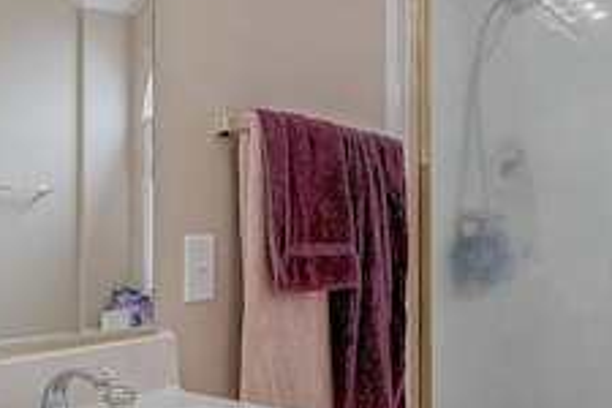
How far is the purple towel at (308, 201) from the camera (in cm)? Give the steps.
Endpoints: (296, 113), (316, 291)
Real size ≈ 33.5 cm
Size in pixels = √((316 - 296)² + (291 - 113)²) = 179 px
Focal length ≈ 790 px
Distance from the camera = focal length · real size / size in pixels = 790 · 33.5 / 179 = 147.8 cm
